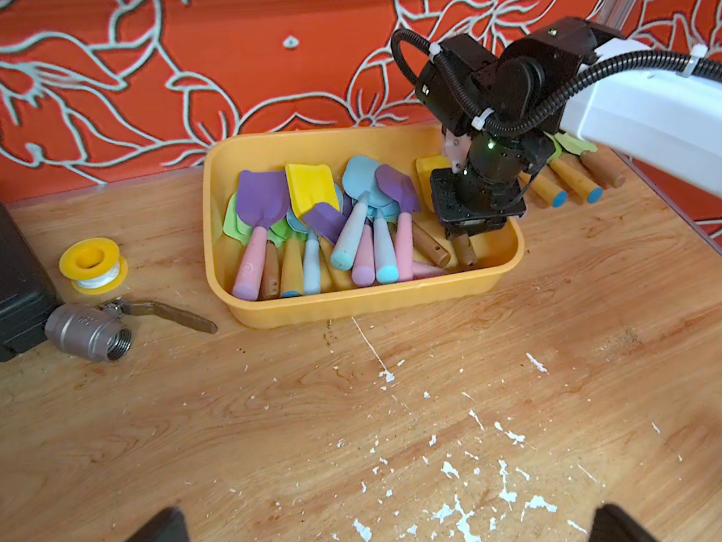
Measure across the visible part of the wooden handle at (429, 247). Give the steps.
Actual size ≈ 6.0 cm
Opposite edges: (412, 232), (447, 263)
Size in pixels = √((447 − 412)² + (263 − 232)²) = 47 px
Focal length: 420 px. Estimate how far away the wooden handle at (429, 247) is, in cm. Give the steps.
Distance from the camera = focal length × actual size / size in pixels = 420 × 6.0 / 47 = 53.6 cm
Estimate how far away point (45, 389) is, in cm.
39.7
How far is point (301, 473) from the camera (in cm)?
38.7
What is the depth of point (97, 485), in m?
0.36
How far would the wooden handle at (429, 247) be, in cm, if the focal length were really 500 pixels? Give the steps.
Distance from the camera = focal length × actual size / size in pixels = 500 × 6.0 / 47 = 63.8 cm
